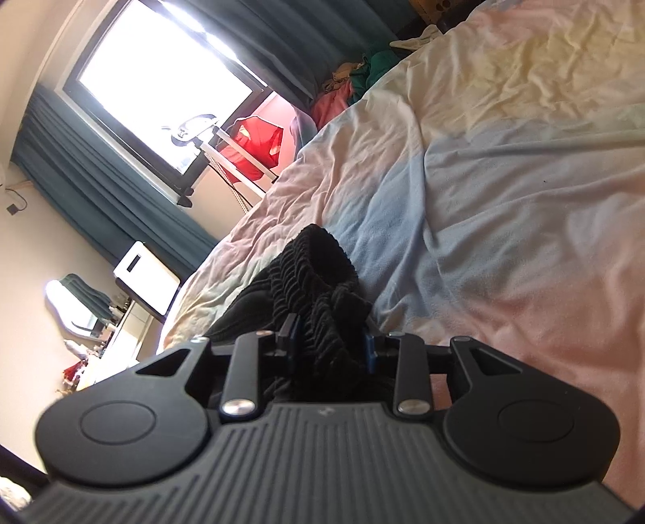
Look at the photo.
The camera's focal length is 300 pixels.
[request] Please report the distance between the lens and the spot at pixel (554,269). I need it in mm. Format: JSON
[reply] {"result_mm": 147}
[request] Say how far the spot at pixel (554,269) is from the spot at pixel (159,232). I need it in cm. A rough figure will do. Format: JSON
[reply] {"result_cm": 211}
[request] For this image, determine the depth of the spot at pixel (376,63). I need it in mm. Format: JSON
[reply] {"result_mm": 1092}
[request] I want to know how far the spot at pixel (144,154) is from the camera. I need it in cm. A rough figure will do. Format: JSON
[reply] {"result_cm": 176}
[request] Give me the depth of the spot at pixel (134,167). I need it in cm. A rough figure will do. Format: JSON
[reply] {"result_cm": 165}
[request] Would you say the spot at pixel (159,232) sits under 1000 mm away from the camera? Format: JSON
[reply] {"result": false}
